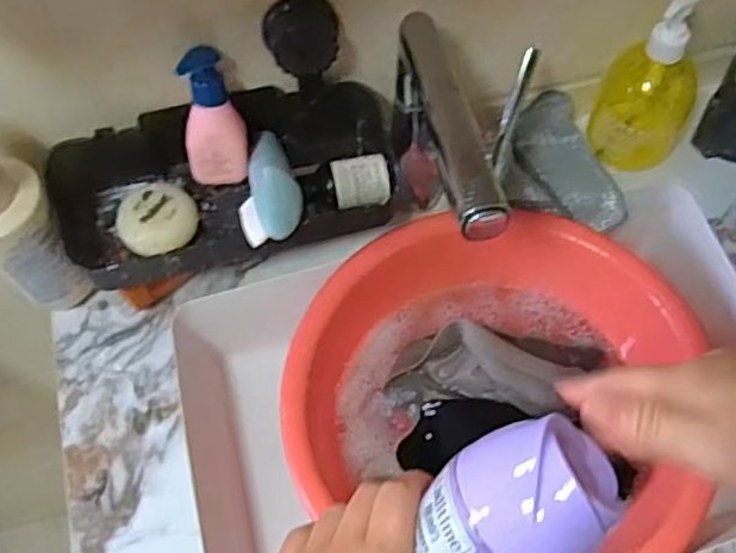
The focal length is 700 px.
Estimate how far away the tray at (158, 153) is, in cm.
57.6
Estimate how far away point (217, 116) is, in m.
0.53
